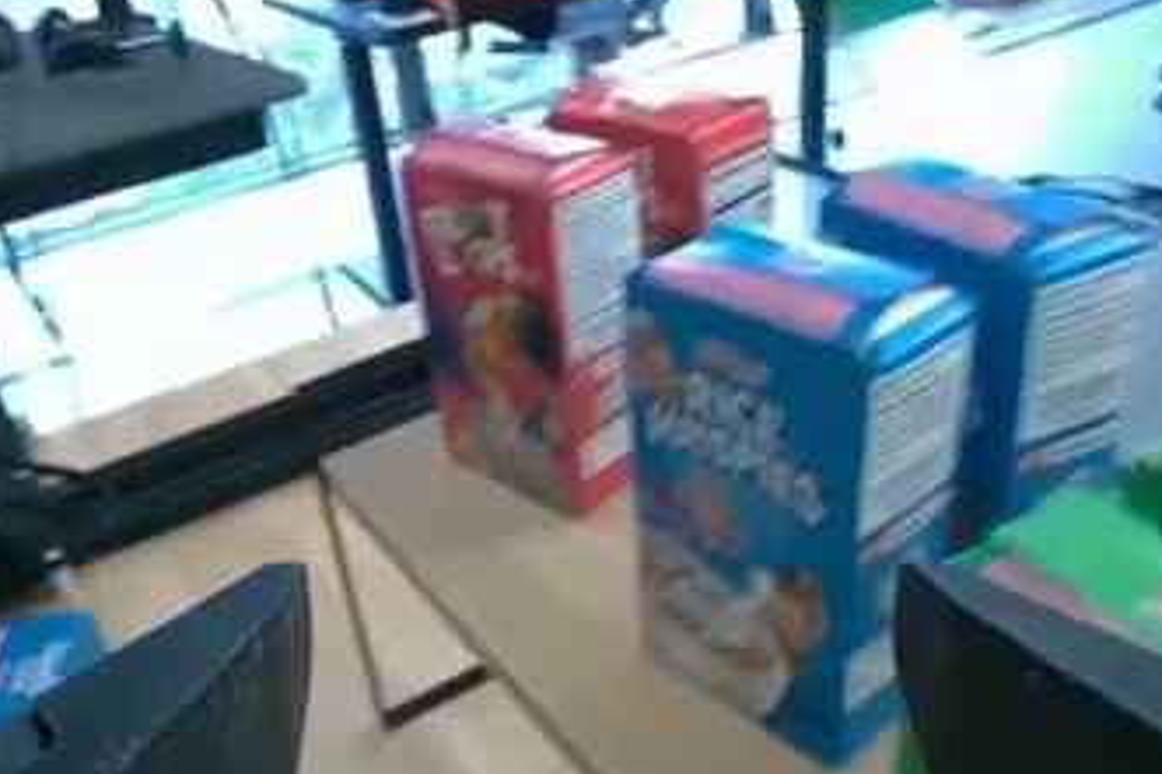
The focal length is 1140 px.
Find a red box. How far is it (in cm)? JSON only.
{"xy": [523, 194], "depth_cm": 34.9}
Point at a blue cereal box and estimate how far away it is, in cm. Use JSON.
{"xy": [803, 344], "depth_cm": 24.4}
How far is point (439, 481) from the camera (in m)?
0.435
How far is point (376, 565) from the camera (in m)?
0.641
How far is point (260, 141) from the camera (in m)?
1.078
